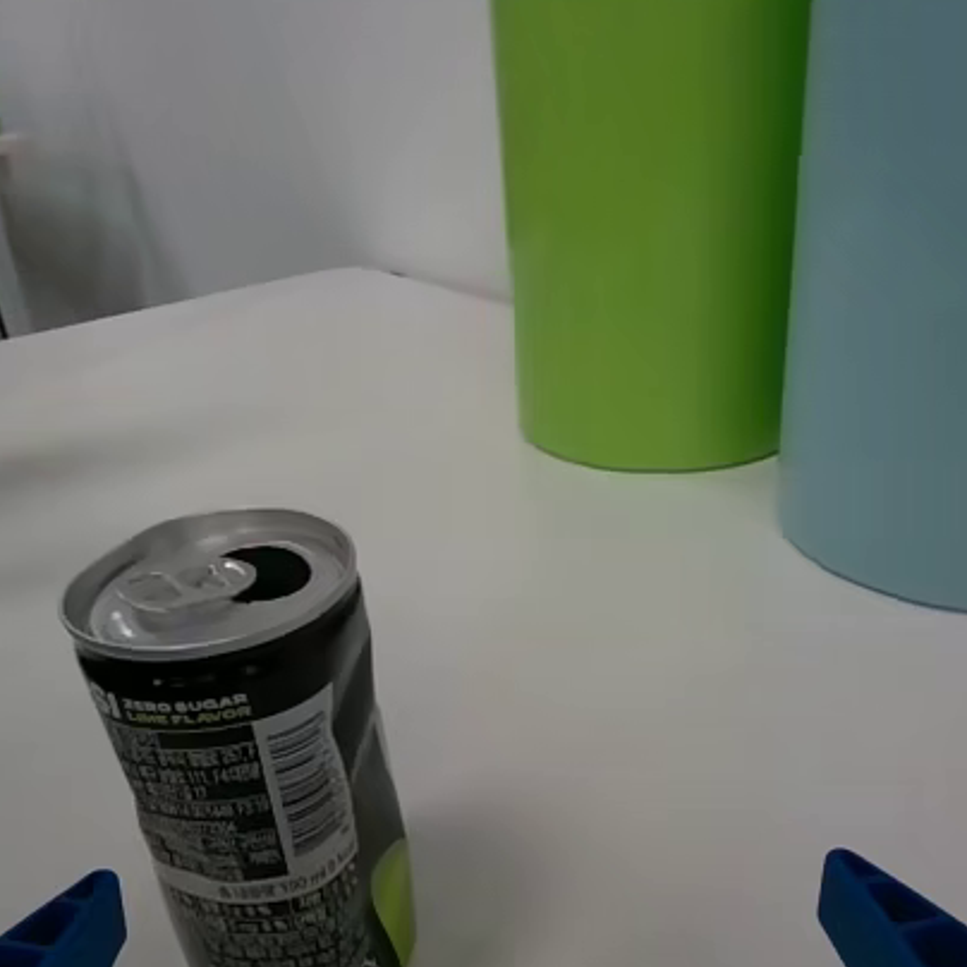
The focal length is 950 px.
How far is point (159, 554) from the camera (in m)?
0.18
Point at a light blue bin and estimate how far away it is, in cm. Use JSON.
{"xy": [917, 410], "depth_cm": 30.0}
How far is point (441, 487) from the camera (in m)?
0.45
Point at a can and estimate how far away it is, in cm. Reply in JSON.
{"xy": [238, 697], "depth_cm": 15.4}
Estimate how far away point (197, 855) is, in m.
0.17
